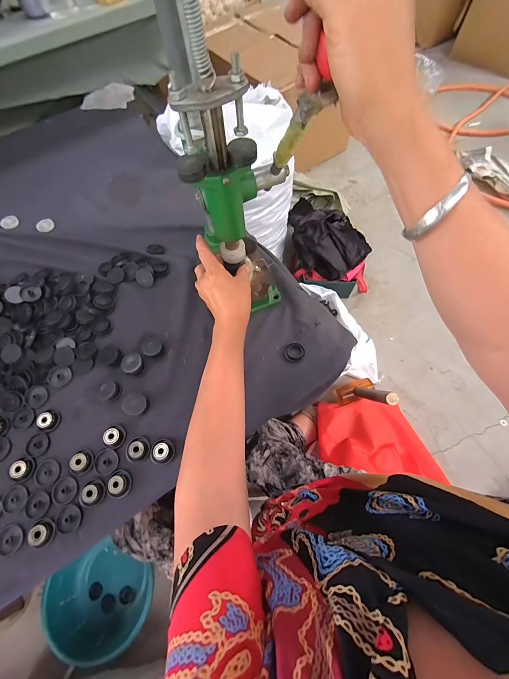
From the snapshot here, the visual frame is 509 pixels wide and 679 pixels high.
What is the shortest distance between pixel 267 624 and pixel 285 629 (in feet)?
0.081

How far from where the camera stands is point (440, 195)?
20.7 centimetres

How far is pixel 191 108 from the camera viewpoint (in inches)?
10.02

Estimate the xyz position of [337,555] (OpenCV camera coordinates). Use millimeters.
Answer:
(68, 175, 228)

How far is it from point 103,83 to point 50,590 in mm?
1310

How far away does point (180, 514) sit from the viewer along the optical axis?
272 millimetres

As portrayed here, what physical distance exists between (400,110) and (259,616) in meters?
0.371

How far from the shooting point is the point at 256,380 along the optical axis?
454mm

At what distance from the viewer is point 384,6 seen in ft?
0.514

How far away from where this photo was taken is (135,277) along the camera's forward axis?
20.56 inches

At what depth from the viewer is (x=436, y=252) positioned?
23.6 centimetres

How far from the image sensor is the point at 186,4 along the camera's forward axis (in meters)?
0.202

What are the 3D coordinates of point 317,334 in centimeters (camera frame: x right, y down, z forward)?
(10.4, -0.8, 45.9)

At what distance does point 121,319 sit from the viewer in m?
0.499

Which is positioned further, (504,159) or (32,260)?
(504,159)

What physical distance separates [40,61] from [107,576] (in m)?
1.306

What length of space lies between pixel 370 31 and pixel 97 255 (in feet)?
1.814

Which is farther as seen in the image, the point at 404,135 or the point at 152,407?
the point at 152,407

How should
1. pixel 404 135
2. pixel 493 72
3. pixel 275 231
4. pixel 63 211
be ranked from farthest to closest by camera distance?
1. pixel 493 72
2. pixel 275 231
3. pixel 63 211
4. pixel 404 135

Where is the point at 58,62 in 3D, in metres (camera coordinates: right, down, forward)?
(-0.493, -0.698, 0.709)

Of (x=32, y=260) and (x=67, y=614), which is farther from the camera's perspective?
(x=67, y=614)

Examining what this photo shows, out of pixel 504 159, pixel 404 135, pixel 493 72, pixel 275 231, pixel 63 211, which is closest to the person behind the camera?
pixel 404 135

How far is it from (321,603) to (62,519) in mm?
349
